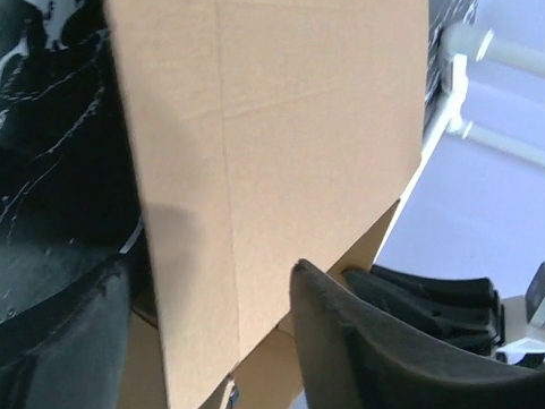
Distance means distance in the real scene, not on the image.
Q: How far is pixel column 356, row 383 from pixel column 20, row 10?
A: 11.2 cm
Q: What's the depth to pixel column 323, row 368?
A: 9.7 cm
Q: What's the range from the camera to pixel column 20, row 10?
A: 11.4 cm
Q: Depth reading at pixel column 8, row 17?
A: 11.2 cm
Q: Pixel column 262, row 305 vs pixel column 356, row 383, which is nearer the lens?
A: pixel column 356, row 383
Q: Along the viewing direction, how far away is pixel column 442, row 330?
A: 42.3 cm
